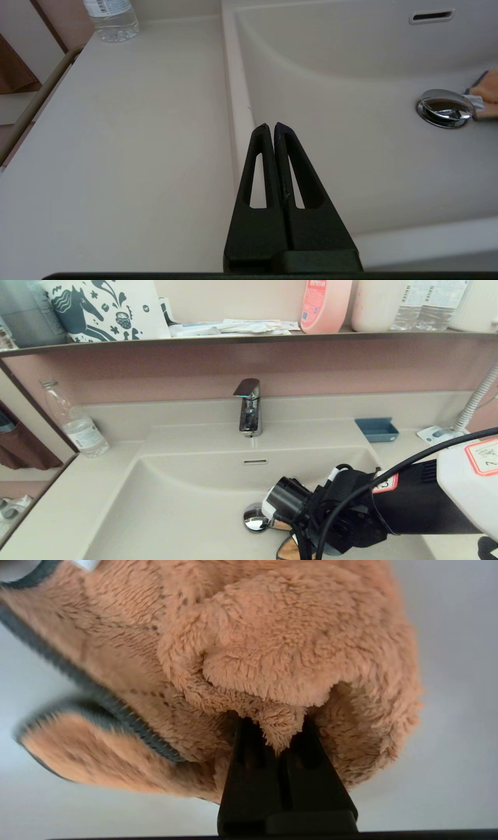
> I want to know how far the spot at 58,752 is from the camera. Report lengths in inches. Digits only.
6.1
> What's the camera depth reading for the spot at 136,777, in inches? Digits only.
6.3
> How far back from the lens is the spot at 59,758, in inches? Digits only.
6.2
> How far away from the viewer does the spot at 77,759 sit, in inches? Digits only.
6.2
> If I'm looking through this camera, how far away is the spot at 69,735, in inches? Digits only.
6.1
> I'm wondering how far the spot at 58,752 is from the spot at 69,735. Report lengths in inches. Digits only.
0.5
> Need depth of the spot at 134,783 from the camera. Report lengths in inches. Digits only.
6.3
